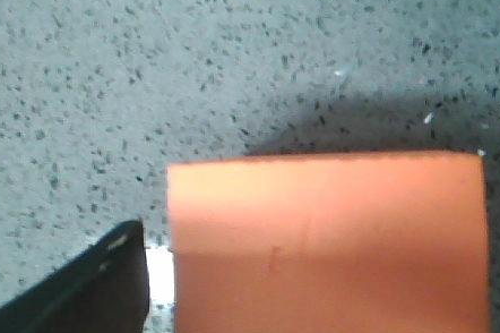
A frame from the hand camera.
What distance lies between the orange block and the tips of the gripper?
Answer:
About 16 millimeters from the orange block.
